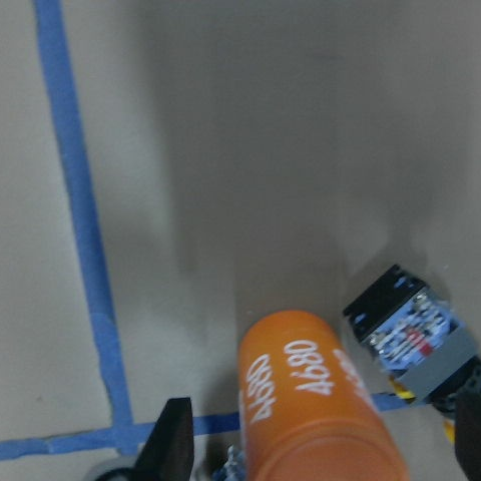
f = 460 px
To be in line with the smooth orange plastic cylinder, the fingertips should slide 4 mm left.
